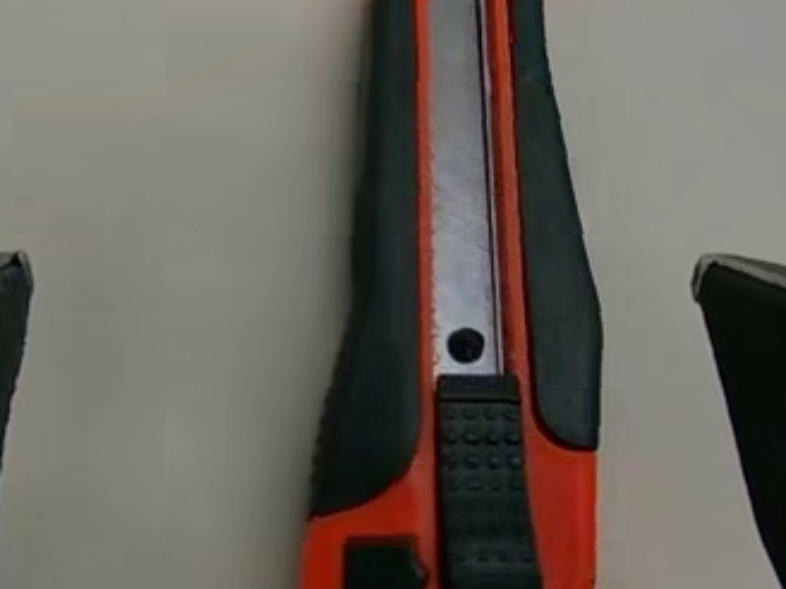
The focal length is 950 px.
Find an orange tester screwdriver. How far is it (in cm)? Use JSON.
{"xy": [449, 547], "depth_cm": 12.2}
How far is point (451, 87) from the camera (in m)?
0.161
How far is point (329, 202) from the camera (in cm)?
16.0
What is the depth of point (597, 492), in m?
0.128
